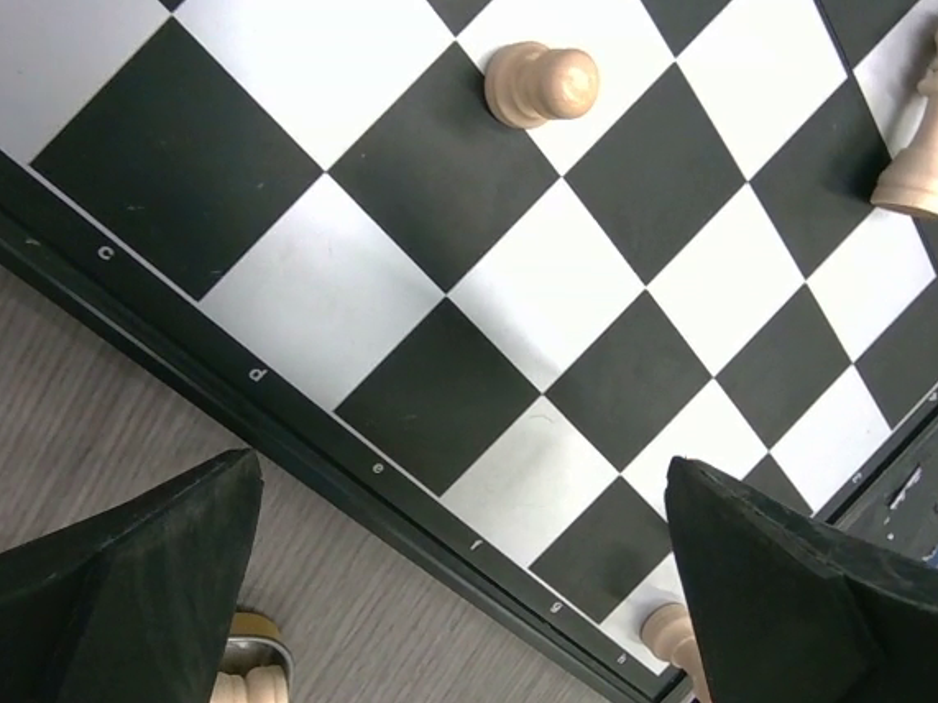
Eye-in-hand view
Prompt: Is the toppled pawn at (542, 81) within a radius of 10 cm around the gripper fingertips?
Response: yes

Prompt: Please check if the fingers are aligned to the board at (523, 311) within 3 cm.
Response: yes

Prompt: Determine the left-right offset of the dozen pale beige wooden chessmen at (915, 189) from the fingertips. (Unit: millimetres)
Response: right 115 mm

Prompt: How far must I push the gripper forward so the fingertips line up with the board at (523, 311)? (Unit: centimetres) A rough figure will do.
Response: 3 cm

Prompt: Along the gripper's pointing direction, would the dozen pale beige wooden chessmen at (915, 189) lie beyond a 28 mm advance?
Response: yes

